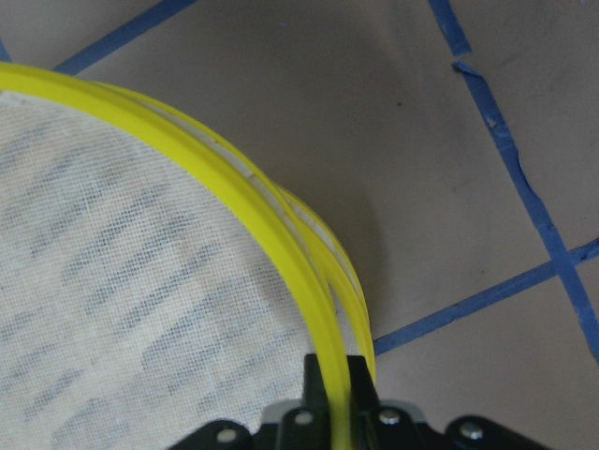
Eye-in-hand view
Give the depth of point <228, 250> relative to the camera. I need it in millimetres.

around 185 millimetres

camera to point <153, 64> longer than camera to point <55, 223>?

yes

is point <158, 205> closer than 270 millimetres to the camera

yes

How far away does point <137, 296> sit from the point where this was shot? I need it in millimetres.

around 198 millimetres

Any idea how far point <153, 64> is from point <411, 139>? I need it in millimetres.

around 157 millimetres

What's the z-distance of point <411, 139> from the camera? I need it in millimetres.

around 250 millimetres

